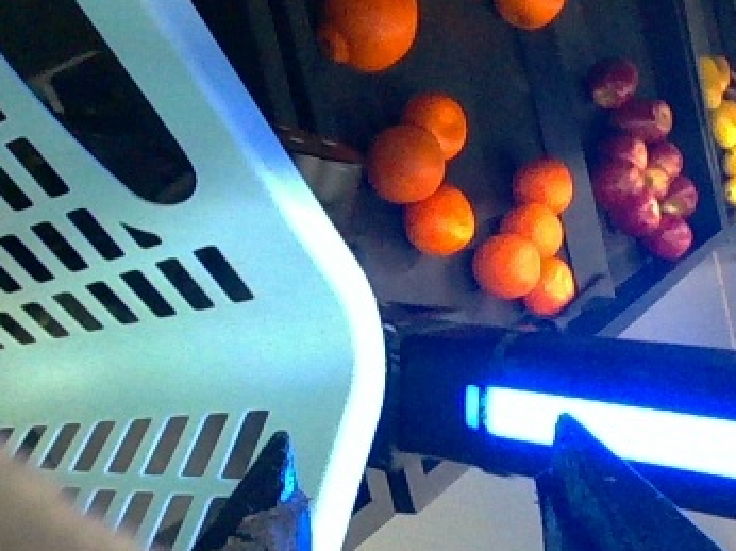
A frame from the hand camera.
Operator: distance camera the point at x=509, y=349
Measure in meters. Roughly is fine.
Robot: ~0.31 meters.
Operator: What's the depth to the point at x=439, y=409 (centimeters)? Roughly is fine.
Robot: ~32 centimeters.
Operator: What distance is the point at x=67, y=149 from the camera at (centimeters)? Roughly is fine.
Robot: ~24 centimeters.
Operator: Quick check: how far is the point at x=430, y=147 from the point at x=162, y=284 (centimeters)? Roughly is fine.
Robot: ~55 centimeters.
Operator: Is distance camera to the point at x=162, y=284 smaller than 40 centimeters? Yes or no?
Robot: Yes.
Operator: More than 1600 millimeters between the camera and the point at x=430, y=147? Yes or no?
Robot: No.
